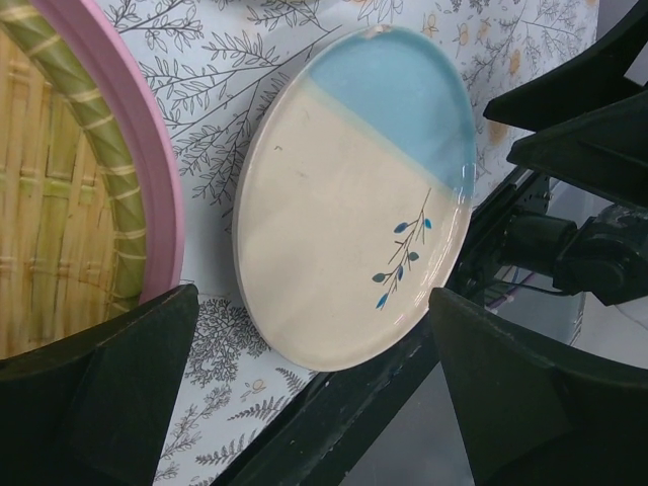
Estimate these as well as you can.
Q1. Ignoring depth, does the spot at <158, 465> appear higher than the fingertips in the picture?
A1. No.

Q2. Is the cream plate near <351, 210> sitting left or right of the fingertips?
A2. The cream plate near <351, 210>? right.

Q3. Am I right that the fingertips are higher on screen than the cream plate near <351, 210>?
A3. No.

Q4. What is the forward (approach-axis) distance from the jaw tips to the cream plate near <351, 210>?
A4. I'd say 8.4 cm.

